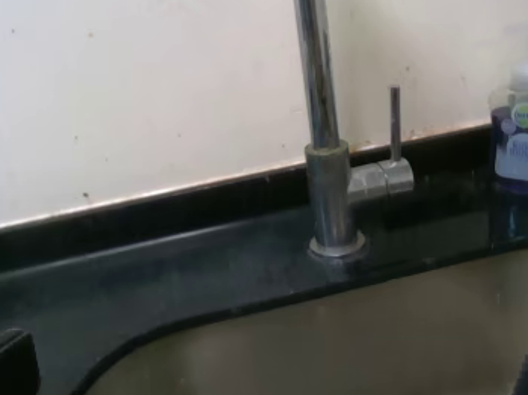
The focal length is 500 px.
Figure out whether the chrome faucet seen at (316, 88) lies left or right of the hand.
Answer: right
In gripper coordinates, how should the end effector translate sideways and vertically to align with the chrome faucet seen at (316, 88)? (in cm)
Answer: 2.6 right and 3.6 down
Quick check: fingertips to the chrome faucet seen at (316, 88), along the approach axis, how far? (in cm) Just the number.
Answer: 32.3
